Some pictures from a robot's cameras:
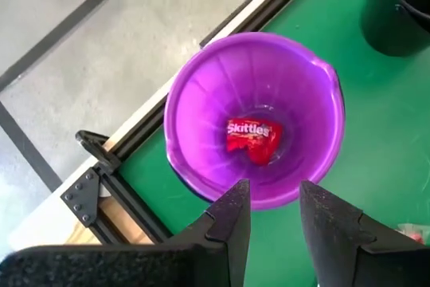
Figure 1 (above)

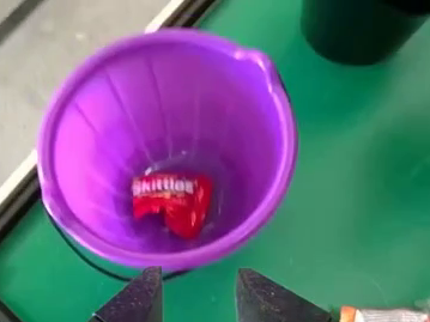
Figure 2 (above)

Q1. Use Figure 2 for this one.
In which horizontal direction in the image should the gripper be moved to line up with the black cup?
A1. Right

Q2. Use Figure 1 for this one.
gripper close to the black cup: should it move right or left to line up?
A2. Right

